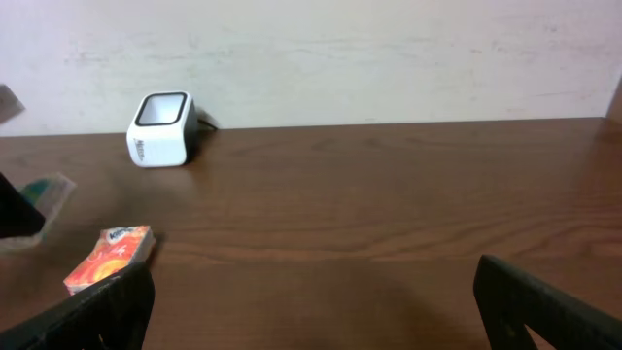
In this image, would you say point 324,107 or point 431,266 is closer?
point 431,266

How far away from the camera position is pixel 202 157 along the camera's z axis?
1.717 feet

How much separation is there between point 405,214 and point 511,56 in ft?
1.270

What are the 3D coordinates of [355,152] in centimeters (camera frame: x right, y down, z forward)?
(7.7, -3.5, 51.5)

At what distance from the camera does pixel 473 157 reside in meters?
0.482

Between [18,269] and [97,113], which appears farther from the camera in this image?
[97,113]

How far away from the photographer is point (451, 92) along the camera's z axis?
1.902ft

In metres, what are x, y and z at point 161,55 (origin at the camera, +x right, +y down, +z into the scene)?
(-0.258, -0.208, 0.553)

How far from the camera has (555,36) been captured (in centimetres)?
52.7

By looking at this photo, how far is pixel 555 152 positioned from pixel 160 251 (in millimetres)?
574

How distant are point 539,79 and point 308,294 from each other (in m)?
0.574

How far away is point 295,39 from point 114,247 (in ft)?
1.361

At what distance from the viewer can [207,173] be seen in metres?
0.479

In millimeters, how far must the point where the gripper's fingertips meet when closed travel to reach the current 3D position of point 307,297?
202

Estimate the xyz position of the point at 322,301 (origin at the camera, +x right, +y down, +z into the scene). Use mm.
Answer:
(12, 113, 278)

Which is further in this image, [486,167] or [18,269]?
[486,167]

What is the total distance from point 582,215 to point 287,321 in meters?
0.353

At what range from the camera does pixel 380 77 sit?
0.567 meters

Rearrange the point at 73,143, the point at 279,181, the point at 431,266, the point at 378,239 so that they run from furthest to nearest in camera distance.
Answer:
the point at 73,143
the point at 279,181
the point at 378,239
the point at 431,266

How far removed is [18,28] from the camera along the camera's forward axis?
534mm

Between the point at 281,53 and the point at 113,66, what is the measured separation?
306 mm

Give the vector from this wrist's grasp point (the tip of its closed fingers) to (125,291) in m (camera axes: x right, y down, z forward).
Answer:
(-0.046, -0.005, -0.015)

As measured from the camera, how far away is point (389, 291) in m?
0.284

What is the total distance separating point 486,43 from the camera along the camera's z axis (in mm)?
534

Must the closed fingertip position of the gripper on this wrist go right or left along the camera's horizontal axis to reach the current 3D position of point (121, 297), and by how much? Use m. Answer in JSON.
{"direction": "left", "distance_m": 0.046}

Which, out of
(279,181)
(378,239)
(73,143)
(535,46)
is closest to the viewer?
(378,239)

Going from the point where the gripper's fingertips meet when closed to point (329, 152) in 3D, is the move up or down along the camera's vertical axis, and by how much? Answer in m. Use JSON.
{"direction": "up", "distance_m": 0.070}
